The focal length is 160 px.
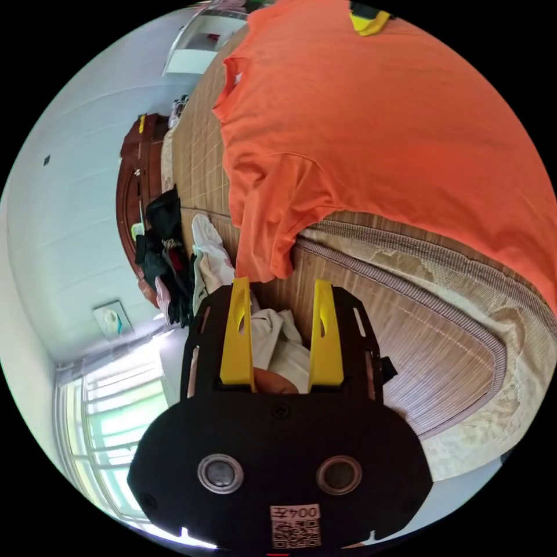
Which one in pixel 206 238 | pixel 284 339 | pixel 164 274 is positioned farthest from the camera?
pixel 164 274

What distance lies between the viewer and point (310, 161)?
183 mm

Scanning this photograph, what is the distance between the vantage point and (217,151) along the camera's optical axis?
0.422 m

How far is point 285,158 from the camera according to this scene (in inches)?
8.08

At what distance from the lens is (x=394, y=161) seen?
118 mm

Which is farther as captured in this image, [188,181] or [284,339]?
[188,181]

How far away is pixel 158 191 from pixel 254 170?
2054mm

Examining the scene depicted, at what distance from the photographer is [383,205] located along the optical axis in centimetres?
14.6

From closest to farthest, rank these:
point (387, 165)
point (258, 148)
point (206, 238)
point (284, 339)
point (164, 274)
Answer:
point (387, 165)
point (258, 148)
point (284, 339)
point (206, 238)
point (164, 274)

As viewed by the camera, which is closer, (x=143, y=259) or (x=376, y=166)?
(x=376, y=166)

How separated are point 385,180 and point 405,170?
25 mm

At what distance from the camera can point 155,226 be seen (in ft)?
4.357

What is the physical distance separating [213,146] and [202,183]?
0.653 ft

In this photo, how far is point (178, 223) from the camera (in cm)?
125.3

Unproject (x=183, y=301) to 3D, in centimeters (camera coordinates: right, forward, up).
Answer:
(-76.2, 115.1, -14.4)

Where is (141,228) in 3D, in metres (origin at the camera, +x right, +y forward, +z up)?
(-1.808, 1.589, 0.708)

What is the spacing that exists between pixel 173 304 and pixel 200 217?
0.866 metres

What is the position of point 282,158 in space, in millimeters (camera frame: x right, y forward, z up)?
(3, 210, 193)

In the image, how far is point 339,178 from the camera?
16.8 cm

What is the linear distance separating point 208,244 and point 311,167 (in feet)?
1.535

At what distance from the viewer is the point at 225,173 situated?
1.370ft

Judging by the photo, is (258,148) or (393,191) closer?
(393,191)

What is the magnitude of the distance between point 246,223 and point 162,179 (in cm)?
199.6
